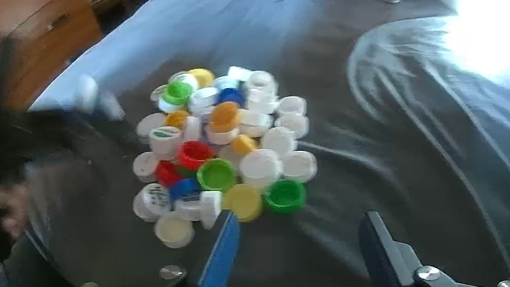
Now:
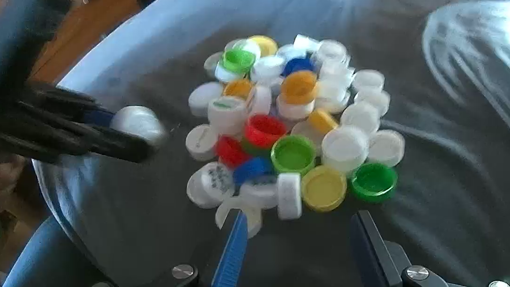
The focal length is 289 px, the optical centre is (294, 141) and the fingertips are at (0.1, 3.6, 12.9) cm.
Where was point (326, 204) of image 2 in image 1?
[244, 216]
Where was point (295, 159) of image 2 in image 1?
[218, 179]
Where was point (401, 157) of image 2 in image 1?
[313, 173]
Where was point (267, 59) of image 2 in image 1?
[204, 90]
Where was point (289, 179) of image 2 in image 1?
[210, 196]
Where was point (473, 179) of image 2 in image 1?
[386, 189]
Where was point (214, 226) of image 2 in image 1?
[156, 237]
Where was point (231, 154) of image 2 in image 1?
[166, 176]
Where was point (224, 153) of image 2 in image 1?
[161, 176]
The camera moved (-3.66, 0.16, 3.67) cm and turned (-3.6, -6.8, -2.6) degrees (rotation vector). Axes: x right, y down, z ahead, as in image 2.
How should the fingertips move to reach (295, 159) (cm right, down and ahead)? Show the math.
Match in image 1: (218, 179)
Lens distortion: too large to triangulate
Depth ≈ 20.0 cm
Right of the camera = (x - centre x) × depth / focal length = (295 - 294) × 20.0 / 289 = 0.1 cm
Down from the camera = (y - centre y) × depth / focal length = (159 - 141) × 20.0 / 289 = 1.2 cm
Offset = (right, down, depth) - fingertips = (0.1, 1.2, 20.0) - (0.1, 3.6, 12.9) = (0.0, -2.4, 7.1) cm
Between the fingers? no
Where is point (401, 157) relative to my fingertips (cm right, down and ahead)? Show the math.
Match in image 1: (313, 173)
Lens distortion: too large to triangulate
Depth ≈ 20.8 cm
Right of the camera ≈ 8.1 cm
Down from the camera ≈ 1.1 cm
Offset = (right, down, depth) - fingertips = (8.1, 1.1, 20.8) - (0.1, 3.6, 12.9) = (8.0, -2.5, 7.9) cm
Between the fingers? no
